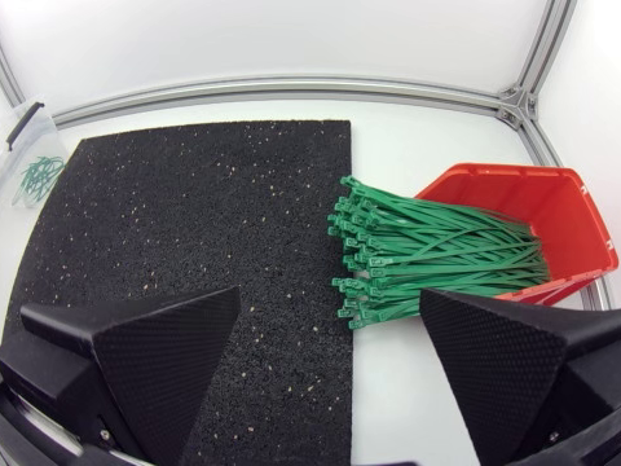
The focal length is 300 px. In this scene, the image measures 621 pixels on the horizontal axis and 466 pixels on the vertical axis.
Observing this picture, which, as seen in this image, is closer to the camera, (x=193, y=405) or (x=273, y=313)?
(x=193, y=405)

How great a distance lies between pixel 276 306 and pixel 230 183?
19.0cm

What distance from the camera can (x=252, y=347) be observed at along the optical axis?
0.956 ft

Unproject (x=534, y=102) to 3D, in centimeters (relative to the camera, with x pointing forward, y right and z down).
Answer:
(42.4, 45.1, -26.1)

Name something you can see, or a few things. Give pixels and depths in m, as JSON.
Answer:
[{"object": "red box", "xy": [553, 194], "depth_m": 0.285}]

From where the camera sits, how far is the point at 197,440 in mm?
237

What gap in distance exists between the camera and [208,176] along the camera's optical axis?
0.412m

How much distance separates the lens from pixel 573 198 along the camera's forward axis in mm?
255

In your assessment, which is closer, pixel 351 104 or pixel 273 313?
pixel 273 313

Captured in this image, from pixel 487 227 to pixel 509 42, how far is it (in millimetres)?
407

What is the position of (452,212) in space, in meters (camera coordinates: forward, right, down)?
(0.293, 0.153, -0.021)

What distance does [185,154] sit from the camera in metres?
0.440

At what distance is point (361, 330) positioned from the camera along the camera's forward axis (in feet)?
0.991

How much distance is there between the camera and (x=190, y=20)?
410 millimetres

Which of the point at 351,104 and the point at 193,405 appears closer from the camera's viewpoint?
the point at 193,405

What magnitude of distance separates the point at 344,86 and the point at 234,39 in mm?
231

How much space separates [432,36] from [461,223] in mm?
373

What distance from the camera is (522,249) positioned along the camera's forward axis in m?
0.297
